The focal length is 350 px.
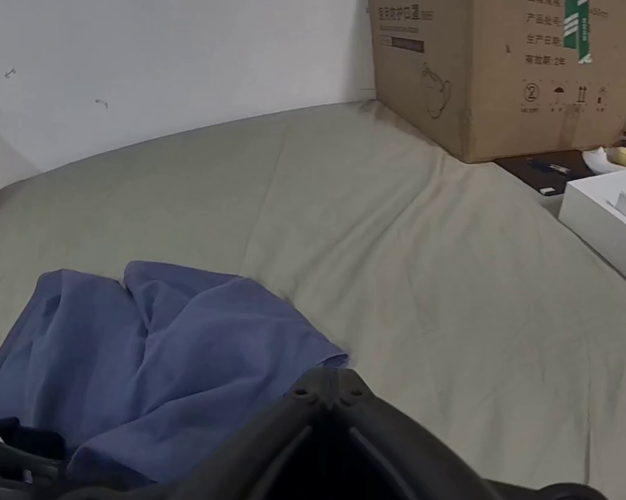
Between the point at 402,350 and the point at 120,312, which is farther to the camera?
the point at 120,312

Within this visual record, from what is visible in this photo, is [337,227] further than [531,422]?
Yes

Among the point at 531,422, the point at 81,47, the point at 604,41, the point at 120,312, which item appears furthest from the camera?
the point at 81,47

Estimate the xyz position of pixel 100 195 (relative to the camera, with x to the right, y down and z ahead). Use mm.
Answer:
(-498, -119, 713)

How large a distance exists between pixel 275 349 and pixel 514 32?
2.128ft

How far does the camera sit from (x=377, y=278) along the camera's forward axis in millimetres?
398

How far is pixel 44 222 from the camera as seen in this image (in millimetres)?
648

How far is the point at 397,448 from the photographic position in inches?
2.70

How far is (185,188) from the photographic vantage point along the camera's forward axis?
0.668 m

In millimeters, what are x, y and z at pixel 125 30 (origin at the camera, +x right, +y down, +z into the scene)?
(-597, -670, 844)

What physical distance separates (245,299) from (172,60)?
94.1 centimetres

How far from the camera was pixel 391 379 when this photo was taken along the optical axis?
292 millimetres

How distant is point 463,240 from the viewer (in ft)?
1.425

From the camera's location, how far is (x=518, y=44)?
0.494 metres

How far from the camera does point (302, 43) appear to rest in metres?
0.978

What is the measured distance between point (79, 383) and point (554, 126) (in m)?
0.911

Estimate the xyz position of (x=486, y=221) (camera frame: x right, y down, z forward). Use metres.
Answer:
(0.251, -0.039, 0.463)

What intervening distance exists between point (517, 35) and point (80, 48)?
1.214 m

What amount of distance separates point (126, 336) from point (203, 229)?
228 mm

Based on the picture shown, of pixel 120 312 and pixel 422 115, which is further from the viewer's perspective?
pixel 422 115

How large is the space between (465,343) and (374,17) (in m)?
1.007

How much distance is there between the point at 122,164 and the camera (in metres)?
0.869

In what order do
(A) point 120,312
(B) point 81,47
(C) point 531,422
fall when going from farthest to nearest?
1. (B) point 81,47
2. (A) point 120,312
3. (C) point 531,422
